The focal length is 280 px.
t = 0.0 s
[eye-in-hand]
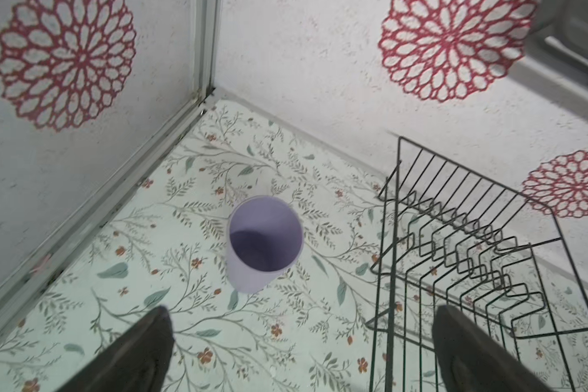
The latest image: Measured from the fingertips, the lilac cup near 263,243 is 32.2 cm away.
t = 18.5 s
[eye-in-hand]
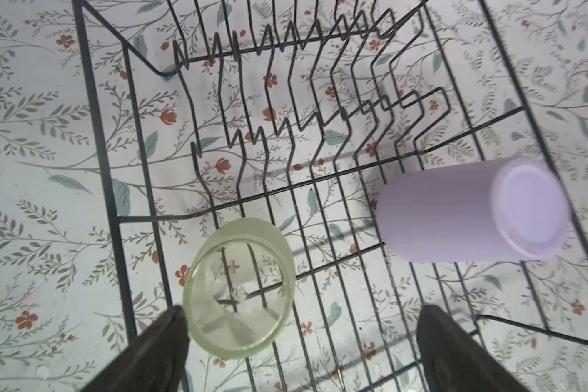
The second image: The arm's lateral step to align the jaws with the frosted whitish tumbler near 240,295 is 6.2 cm left.
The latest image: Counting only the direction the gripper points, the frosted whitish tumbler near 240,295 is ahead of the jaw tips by 12.9 cm.
